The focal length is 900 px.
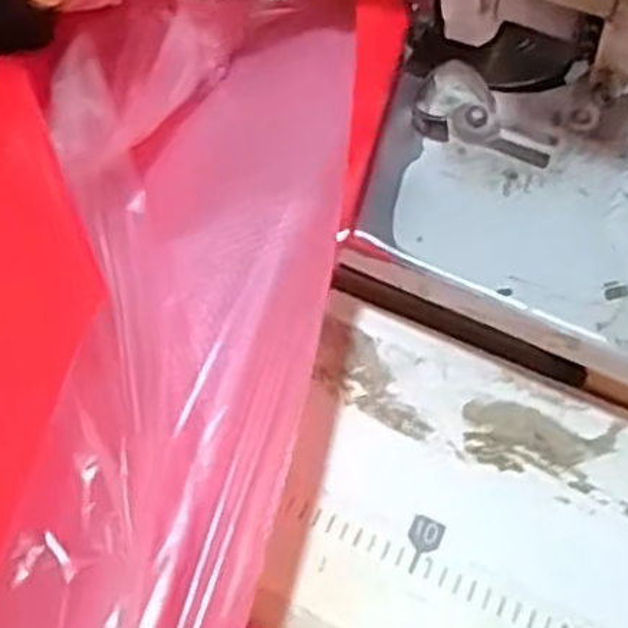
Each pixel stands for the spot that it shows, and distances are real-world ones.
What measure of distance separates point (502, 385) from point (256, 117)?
13.6 cm

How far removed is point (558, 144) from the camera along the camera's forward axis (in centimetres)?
31.9

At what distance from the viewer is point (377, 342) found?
1.128 ft

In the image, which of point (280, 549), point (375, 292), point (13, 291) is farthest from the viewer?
point (375, 292)

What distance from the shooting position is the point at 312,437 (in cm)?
32.9

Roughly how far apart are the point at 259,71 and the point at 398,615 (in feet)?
0.667

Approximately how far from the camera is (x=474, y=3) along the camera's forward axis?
294 millimetres

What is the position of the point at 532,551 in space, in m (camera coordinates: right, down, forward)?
(0.073, 0.077, 0.308)

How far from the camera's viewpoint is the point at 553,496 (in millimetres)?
315

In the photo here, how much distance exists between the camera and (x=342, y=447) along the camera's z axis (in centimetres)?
32.7

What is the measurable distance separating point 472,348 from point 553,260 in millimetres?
57

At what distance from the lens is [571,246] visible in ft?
0.979

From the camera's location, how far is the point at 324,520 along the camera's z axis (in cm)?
31.6

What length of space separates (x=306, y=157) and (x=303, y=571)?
0.453 feet

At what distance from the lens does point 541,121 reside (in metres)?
0.323

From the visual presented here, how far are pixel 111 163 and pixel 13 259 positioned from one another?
4.5cm

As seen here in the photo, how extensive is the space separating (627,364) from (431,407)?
7.4 centimetres

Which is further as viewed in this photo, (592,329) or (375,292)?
(375,292)

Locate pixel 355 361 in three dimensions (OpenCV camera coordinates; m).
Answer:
(0.016, 0.017, 0.340)

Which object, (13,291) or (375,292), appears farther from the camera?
(375,292)

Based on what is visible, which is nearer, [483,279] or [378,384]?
[483,279]

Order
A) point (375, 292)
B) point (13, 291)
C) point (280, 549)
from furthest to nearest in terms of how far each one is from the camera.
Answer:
point (375, 292)
point (280, 549)
point (13, 291)

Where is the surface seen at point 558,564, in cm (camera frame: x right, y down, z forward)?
(8.1, 8.1, 30.6)
